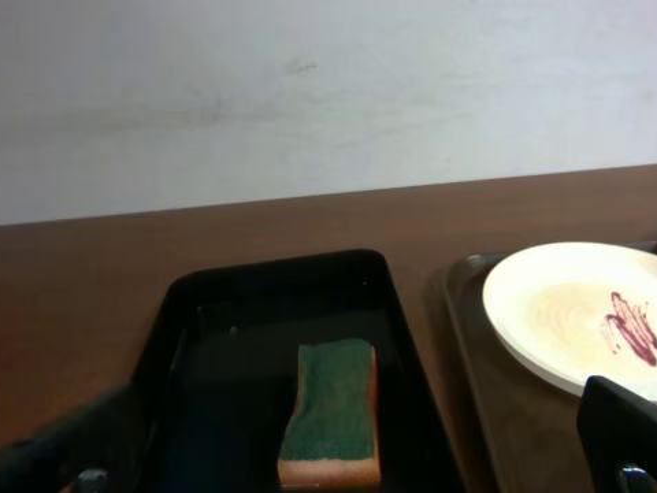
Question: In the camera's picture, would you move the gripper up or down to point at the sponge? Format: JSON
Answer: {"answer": "down"}

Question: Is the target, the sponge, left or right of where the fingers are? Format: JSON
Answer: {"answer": "left"}

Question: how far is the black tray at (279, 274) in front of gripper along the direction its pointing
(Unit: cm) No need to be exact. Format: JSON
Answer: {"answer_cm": 28}

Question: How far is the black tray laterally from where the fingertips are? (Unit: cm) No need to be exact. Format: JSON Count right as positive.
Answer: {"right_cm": -7}

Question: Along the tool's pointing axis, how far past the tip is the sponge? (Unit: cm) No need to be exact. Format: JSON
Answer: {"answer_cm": 13}

